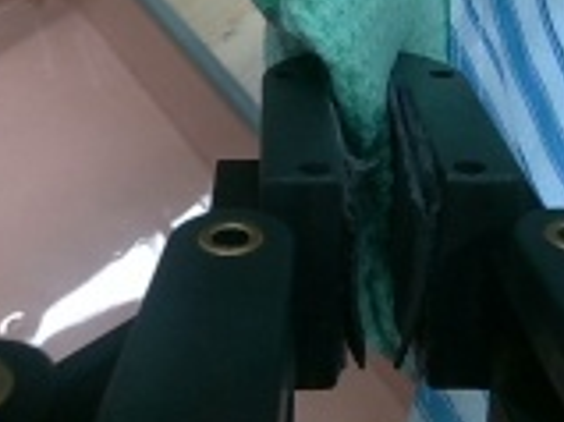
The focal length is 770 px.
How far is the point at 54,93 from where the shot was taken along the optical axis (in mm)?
306

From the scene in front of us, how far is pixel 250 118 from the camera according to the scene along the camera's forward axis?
200mm

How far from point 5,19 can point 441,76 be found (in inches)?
10.42

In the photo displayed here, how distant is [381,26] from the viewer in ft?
0.329

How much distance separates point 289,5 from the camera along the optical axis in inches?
3.77

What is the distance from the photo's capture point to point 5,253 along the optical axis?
28.6 centimetres

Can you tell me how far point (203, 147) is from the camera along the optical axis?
27.9 cm

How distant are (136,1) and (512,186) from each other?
16.8 cm

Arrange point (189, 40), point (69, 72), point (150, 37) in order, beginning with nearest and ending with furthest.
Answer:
point (189, 40) < point (150, 37) < point (69, 72)

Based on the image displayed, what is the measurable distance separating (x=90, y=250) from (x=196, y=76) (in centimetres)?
9.8

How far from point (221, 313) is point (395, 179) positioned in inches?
1.60

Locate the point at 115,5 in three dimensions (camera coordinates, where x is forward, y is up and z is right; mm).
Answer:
(254, 69, -56)

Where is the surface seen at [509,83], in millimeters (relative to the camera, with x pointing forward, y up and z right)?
(116, 20, 35)

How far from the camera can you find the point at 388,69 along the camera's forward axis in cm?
10.2

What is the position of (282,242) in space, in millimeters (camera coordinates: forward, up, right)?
(75, -3, 0)

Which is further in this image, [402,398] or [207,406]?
[402,398]

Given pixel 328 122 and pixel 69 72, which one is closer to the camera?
pixel 328 122

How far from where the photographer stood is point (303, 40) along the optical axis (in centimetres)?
9.8

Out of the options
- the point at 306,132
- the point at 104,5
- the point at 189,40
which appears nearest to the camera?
the point at 306,132

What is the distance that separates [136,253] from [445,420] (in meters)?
0.193

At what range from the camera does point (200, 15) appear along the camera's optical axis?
0.317 m
